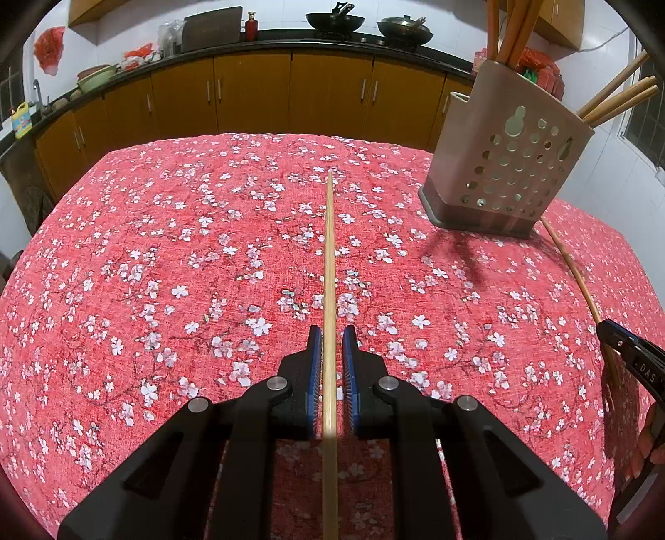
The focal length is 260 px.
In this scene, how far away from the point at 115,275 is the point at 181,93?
4.342 feet

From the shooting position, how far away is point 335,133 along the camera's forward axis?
1.19 meters

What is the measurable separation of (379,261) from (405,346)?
6.1 cm

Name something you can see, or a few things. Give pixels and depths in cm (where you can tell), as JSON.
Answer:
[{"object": "beige perforated utensil holder", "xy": [506, 165], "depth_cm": 15.1}, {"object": "pale wooden chopstick", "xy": [330, 249]}, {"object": "red flowered tablecloth", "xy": [166, 249], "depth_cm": 15.6}]

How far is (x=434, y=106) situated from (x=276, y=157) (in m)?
1.24

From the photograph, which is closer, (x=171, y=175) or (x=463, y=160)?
(x=463, y=160)

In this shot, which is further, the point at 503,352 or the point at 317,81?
the point at 317,81

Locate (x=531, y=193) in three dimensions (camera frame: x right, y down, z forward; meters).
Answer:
(0.177, -0.068, 0.169)

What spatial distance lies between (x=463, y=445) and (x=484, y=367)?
0.310ft

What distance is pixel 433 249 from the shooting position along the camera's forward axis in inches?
7.17

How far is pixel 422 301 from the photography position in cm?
15.1

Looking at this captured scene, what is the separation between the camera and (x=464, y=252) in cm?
18.5

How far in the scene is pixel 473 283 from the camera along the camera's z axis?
0.17 meters

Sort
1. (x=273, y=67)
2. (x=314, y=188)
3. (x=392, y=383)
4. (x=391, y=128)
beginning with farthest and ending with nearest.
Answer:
(x=391, y=128)
(x=273, y=67)
(x=314, y=188)
(x=392, y=383)

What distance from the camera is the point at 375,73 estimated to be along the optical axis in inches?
36.87

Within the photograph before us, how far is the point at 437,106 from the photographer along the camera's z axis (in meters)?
1.05

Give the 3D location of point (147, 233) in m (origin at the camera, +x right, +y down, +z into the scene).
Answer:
(-0.146, -0.028, 0.163)

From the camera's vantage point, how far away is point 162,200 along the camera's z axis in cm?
19.1
